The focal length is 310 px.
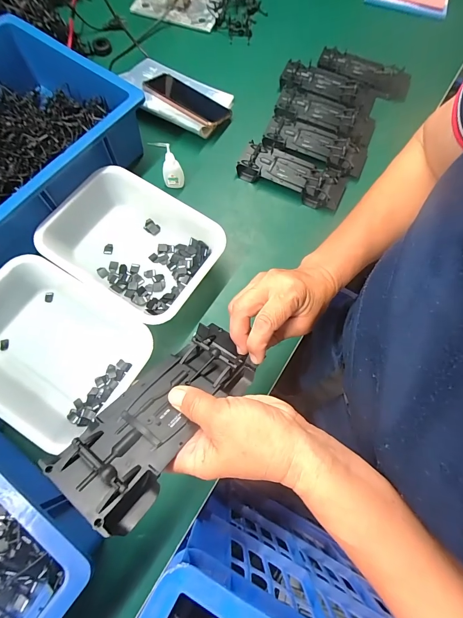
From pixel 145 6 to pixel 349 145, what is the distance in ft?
2.00

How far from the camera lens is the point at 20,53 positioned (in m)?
0.57

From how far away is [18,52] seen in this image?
1.886ft

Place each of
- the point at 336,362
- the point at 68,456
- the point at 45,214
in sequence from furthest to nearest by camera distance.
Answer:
the point at 45,214 → the point at 336,362 → the point at 68,456

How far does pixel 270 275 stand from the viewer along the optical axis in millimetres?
289

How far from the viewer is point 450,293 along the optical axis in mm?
191

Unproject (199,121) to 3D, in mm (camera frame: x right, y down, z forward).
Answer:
(-60, -349, 574)

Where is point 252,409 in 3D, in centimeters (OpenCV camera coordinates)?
(1.5, 7.0, 21.6)

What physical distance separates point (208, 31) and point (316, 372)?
0.81 meters

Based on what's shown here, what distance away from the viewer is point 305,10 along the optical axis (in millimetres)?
772

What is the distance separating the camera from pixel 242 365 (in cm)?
30.4

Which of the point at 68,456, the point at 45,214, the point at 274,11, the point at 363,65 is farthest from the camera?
the point at 274,11

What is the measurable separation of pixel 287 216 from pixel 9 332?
0.49 m

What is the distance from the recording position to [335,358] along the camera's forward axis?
0.36m

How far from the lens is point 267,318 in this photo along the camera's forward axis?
10.78 inches

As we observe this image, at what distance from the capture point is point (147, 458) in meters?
0.22

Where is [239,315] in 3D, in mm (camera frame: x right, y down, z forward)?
(7, 6, 284)

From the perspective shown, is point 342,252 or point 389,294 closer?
point 389,294

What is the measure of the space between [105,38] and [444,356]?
885 mm

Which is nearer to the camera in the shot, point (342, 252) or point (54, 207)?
point (342, 252)

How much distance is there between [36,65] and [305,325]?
702 mm

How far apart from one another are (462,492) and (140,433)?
0.679ft

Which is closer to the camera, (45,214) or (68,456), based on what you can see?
(68,456)
